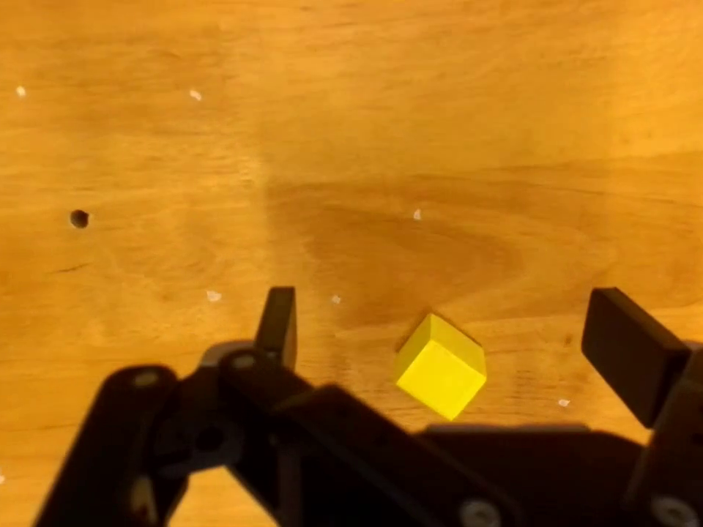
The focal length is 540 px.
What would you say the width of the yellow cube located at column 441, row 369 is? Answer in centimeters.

4.1 centimeters

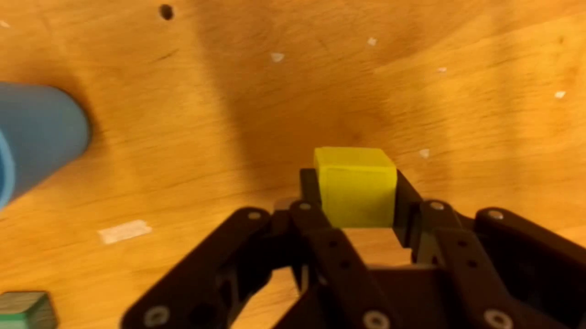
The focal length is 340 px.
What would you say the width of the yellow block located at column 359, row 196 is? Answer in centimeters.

3.4 centimeters

